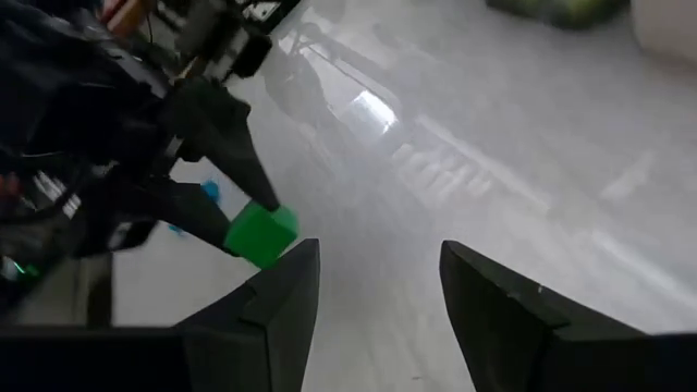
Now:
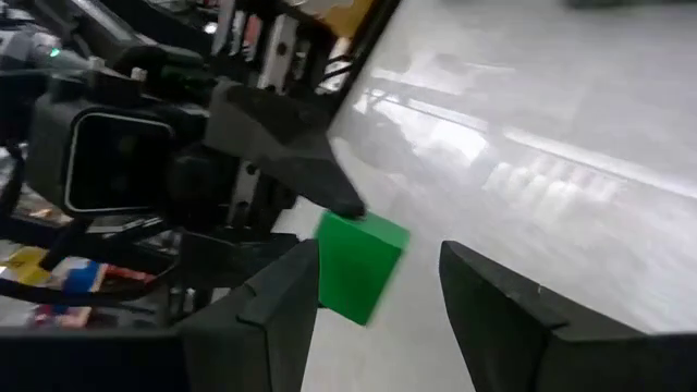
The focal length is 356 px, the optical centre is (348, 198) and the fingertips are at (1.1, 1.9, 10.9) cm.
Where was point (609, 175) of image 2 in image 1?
[489, 175]
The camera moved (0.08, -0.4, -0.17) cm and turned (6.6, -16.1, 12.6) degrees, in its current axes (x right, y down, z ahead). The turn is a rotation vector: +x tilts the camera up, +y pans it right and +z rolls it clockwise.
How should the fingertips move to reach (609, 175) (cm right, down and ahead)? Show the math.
Match in image 1: (489, 175)
Lens distortion: small
Without the rotation = (489, 175) rotated by (-6.6, 16.1, -12.6) degrees = (615, 168)
Disparity in y = 168 - 175 = -7 px, too small to triangulate
Depth ~ 22.1 cm
Right of the camera ~ 16.4 cm
Down from the camera ~ -1.4 cm
From the fingertips = (right, down, depth) - fingertips = (16.4, -1.4, 22.1) - (1.1, 1.9, 10.9) = (15.3, -3.3, 11.2) cm
Between the fingers? no
